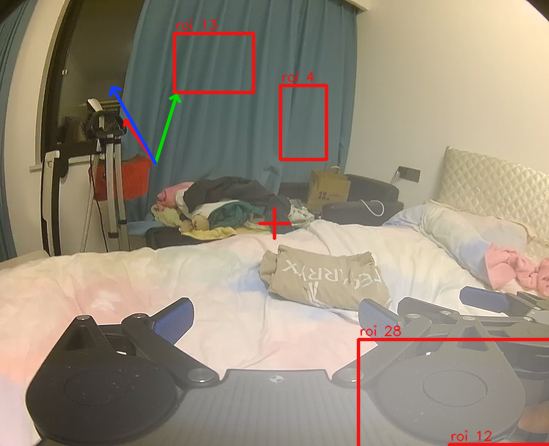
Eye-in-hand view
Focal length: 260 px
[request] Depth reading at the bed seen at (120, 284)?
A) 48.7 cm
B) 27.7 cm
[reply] A
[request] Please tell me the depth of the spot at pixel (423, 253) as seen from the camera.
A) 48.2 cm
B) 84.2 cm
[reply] B
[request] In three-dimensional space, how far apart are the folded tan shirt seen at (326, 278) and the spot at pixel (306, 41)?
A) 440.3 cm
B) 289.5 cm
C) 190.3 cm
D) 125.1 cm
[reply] C
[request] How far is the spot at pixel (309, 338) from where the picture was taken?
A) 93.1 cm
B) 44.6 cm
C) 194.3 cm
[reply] B
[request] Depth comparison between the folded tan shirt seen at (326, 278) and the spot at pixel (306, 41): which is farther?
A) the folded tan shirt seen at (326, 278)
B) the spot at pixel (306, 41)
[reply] B
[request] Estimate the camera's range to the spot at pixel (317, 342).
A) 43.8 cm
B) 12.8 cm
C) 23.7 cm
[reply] A
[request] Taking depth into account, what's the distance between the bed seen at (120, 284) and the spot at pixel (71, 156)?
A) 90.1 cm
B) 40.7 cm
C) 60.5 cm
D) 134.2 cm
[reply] D
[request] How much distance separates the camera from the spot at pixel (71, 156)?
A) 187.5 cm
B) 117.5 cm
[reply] B
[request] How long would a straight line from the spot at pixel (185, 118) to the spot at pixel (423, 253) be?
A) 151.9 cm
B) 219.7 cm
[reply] A
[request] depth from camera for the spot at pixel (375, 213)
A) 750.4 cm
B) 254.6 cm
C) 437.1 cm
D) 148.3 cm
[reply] D
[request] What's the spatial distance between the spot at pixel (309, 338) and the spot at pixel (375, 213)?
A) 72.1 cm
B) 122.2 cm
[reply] B
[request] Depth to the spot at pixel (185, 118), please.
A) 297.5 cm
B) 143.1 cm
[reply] B
